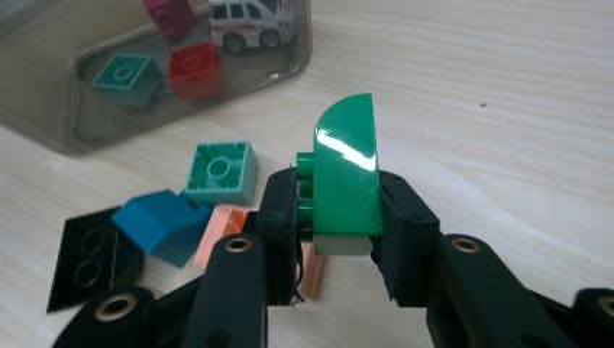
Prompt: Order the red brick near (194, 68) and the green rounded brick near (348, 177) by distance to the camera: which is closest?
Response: the green rounded brick

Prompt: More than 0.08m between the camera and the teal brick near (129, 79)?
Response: yes

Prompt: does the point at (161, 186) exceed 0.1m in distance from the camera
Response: yes

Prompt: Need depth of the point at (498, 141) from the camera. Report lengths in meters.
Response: 0.181m

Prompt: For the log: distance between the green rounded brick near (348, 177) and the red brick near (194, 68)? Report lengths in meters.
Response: 0.142m

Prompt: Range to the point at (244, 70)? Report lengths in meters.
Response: 0.205m

